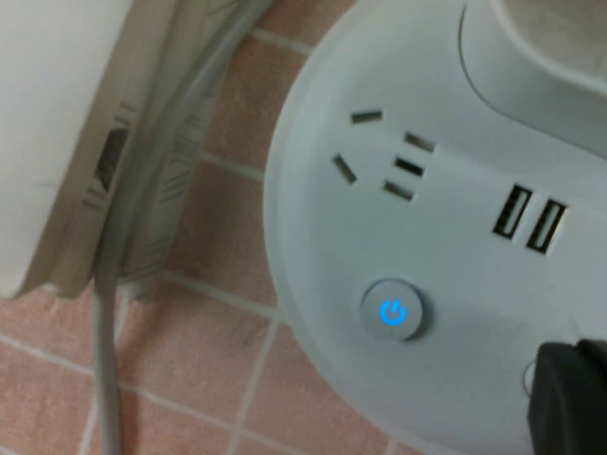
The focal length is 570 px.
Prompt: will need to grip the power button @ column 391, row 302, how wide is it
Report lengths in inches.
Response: Somewhere near 0.6 in.

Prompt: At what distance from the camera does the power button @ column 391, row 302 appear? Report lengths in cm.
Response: Around 14.2 cm.

